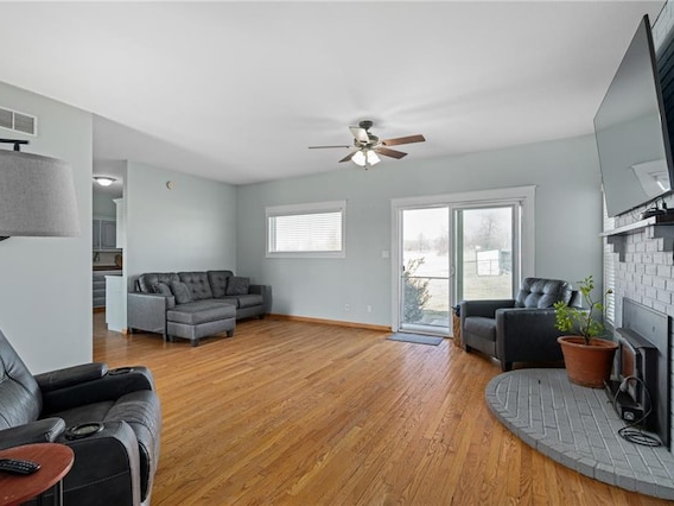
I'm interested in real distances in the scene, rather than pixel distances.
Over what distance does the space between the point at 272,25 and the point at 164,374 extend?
334cm

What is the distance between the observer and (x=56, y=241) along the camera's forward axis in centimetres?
335

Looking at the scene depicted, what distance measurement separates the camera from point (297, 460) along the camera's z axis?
219 centimetres

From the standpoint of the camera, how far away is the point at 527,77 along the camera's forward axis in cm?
301

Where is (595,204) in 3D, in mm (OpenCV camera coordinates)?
(3130, -585, 4482)

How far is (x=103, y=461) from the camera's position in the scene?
1.27m

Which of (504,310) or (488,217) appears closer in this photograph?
(504,310)

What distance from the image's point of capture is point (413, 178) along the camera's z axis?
5.65 metres

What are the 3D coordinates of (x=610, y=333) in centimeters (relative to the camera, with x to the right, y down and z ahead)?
(299, 88, 405)

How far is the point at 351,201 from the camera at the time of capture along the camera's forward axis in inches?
244

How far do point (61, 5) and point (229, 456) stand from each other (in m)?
2.87

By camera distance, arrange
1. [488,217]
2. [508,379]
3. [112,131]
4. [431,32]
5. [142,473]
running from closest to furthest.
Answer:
1. [142,473]
2. [431,32]
3. [508,379]
4. [112,131]
5. [488,217]

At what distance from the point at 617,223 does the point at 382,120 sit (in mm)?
2416

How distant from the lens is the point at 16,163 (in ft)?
3.68

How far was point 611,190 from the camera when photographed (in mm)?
2852

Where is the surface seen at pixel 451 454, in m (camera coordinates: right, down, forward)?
(0.71, 1.25, 2.27)

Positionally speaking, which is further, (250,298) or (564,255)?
(250,298)

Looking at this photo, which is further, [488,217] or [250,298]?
[250,298]

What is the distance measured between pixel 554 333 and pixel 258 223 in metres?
5.39

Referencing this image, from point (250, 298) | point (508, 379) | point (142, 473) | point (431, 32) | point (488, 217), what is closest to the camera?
point (142, 473)

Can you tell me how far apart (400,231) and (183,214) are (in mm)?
3814

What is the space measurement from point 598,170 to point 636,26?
244cm

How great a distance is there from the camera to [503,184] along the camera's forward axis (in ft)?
16.4
